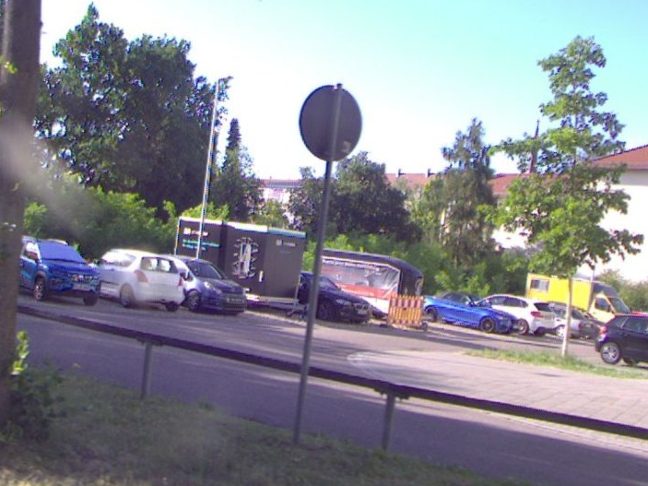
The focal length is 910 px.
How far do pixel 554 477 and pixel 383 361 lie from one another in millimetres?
9899

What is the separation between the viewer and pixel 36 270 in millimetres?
22569

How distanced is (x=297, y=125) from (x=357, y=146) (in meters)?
0.61

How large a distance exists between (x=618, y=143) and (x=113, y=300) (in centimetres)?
1429

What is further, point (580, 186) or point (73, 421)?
point (580, 186)

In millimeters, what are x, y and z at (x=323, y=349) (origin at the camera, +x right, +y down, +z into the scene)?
(-64, 2264, 20090)

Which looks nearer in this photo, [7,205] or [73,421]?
[7,205]

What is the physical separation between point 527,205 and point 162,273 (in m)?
9.62

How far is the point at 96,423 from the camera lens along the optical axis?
7001 millimetres

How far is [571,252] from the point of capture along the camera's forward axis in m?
20.8

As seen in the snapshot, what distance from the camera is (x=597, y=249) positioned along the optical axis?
20831mm

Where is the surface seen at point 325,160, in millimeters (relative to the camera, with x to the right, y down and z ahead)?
(3, -647, 7476)

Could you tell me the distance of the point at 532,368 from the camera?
21064mm

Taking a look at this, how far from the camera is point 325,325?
28.4 metres

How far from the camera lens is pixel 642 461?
33.9 feet

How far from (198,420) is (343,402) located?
381 cm

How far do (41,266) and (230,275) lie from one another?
26.5ft

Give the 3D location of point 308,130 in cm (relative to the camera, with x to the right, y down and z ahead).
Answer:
(-14, -86, 739)

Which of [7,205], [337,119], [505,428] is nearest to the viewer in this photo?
[7,205]

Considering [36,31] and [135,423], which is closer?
[36,31]

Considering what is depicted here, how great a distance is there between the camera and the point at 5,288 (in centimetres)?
591

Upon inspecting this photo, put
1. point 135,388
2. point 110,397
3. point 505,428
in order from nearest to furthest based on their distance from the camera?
point 110,397 → point 135,388 → point 505,428

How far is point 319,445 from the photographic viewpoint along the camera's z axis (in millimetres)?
7602
